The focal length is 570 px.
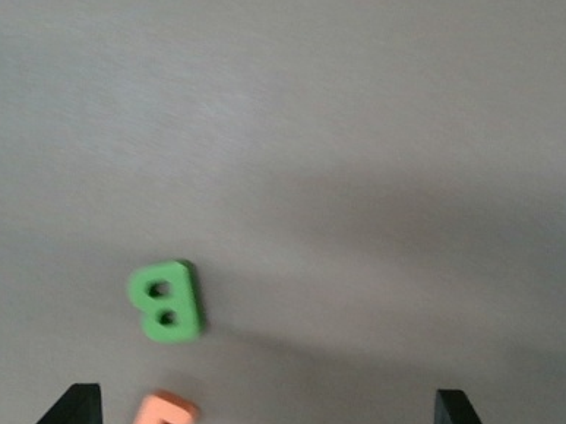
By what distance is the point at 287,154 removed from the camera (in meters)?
0.23

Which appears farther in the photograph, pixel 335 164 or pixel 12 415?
pixel 12 415

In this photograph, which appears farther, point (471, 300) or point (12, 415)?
point (12, 415)

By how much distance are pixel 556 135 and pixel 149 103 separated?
0.16m

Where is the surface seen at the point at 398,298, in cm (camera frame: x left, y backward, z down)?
(-4.6, -22.5, 3.5)

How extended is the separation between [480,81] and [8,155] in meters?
0.19

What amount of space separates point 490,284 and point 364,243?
0.05m

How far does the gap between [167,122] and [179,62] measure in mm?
24

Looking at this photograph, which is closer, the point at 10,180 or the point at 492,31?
the point at 492,31

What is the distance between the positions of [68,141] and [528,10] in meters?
0.19

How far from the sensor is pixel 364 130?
8.71 inches

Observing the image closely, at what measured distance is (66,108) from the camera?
232mm

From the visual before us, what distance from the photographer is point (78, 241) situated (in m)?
0.24

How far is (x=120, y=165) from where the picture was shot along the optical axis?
0.760 ft

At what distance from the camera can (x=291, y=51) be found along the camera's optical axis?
0.22m

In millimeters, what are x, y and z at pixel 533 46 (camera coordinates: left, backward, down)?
(-96, -213, -64)

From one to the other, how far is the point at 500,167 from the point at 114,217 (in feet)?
0.51

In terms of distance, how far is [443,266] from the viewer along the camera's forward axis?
0.729 ft

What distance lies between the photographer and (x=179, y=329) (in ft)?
0.74

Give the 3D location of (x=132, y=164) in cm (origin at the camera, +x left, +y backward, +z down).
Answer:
(6.1, -23.1, -1.9)

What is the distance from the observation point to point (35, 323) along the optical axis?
0.24 meters
